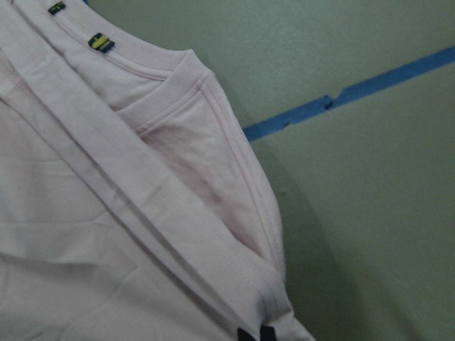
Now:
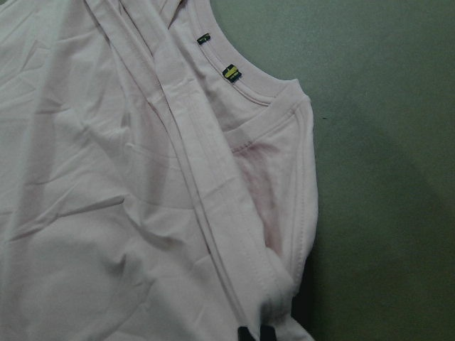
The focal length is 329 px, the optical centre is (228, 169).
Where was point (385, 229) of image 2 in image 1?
out of view
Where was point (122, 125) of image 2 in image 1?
out of view
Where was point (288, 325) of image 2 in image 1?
moved
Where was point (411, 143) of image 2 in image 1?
out of view
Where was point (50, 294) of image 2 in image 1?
out of view
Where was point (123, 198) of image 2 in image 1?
out of view
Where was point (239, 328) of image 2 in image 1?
moved
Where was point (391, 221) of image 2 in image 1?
out of view
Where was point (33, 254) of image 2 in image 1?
out of view
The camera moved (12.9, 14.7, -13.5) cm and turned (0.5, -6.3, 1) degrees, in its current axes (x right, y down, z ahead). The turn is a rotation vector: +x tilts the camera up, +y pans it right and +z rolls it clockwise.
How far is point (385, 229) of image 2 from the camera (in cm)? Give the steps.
Match in image 1: out of view, so can't triangulate
Estimated depth ≈ 23.3 cm
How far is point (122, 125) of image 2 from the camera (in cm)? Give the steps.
Match in image 1: out of view, so can't triangulate
Estimated depth ≈ 29.1 cm
